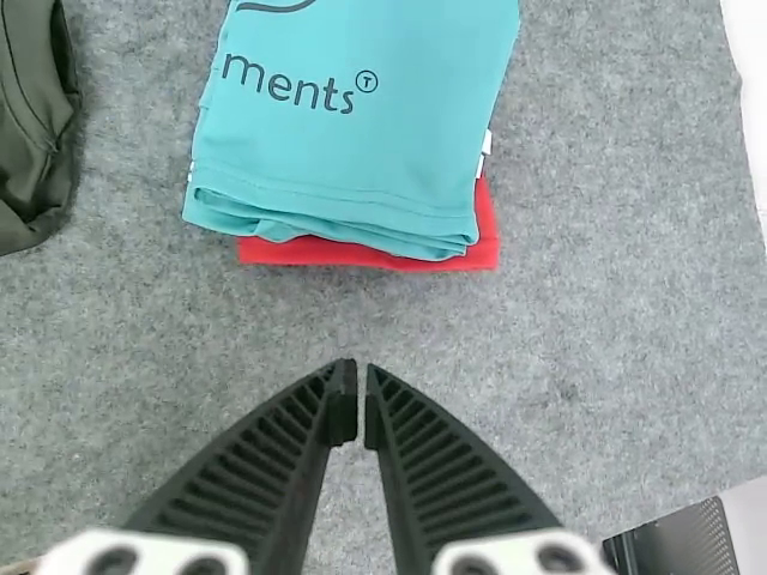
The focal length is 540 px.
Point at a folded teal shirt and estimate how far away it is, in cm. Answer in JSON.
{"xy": [358, 107], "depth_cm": 27.4}
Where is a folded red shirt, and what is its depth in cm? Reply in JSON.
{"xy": [358, 254], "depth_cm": 27.9}
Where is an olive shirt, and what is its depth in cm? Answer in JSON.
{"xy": [30, 119], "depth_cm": 25.8}
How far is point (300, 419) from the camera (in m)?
0.115
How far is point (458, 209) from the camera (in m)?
0.279
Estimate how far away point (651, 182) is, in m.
0.381
